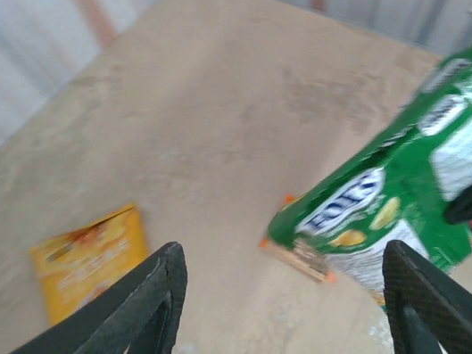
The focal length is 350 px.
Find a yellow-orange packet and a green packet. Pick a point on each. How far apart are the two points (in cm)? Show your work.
Yellow-orange packet: at (80, 262), depth ≈ 41.1 cm
Green packet: at (459, 127), depth ≈ 15.1 cm
Difference across the image ≈ 35.0 cm
Depth difference = 41.1 − 15.1 = 26.0 cm
Straight-line distance = √(difference across the image² + depth difference²) = √(35.0² + 26.0²) = 43.6 cm
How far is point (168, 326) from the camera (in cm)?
8.4
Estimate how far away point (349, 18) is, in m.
0.720
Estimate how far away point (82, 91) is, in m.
0.567
